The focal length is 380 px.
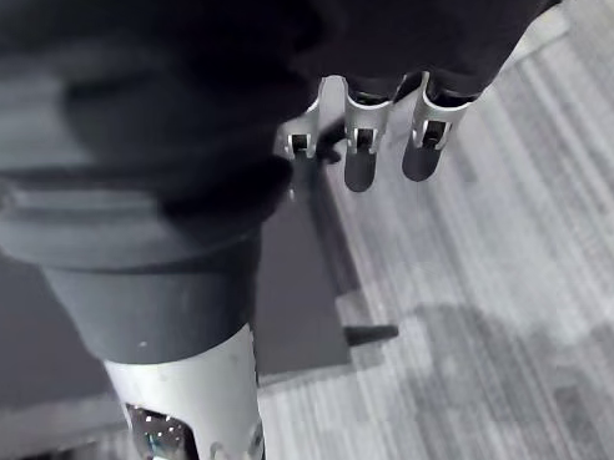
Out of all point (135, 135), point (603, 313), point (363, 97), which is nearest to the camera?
point (135, 135)

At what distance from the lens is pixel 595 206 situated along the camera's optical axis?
1.779ft

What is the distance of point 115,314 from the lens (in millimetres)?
56

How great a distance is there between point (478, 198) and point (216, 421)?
25.87 inches

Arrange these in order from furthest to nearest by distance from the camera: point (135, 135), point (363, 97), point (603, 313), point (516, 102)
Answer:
point (516, 102), point (603, 313), point (363, 97), point (135, 135)

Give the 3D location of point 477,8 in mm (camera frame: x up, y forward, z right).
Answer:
(36, 64, 28)

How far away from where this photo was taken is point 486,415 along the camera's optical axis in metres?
0.555

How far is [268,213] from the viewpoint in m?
0.061

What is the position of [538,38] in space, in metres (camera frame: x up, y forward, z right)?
(0.319, 0.648, 0.386)

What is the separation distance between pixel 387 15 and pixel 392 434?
2.305ft

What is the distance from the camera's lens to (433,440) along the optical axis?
588 millimetres

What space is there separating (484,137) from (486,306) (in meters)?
0.288

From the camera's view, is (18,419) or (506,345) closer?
(18,419)

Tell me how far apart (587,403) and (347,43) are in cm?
62.6

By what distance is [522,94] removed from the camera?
0.639 meters

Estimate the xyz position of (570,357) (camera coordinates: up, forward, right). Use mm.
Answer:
(-178, 513, 369)

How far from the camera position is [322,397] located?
0.723 meters

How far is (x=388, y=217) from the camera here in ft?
2.401

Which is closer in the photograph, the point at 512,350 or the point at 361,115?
the point at 361,115

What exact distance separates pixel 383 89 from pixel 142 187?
10.2cm

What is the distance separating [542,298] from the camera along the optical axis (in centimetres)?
55.2

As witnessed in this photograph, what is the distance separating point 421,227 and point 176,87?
0.681 meters

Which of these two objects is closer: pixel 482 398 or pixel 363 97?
pixel 363 97
